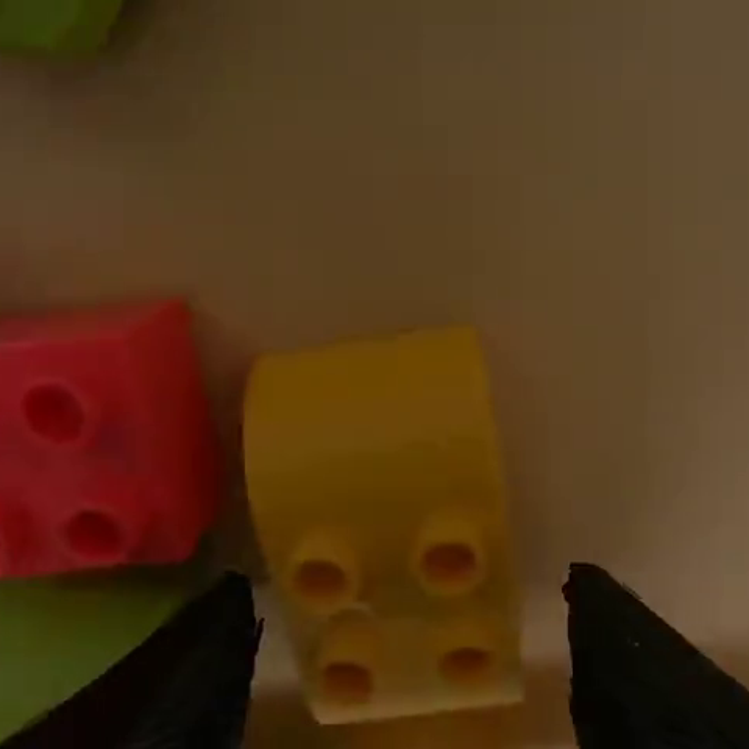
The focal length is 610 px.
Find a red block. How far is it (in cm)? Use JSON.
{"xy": [60, 451], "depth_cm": 7.2}
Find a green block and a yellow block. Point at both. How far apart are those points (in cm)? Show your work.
Green block: at (49, 27), depth ≈ 6.3 cm
Yellow block: at (375, 472), depth ≈ 7.7 cm
Difference in the image plane ≈ 5.9 cm
Depth difference = 7.7 - 6.3 = 1.4 cm
Total distance = sqrt(difference in the image plane^2 + depth difference^2) = sqrt(5.9^2 + 1.4^2) = 6.1 cm
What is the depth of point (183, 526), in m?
0.079
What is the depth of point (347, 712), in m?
0.086
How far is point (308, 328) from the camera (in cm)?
8.8
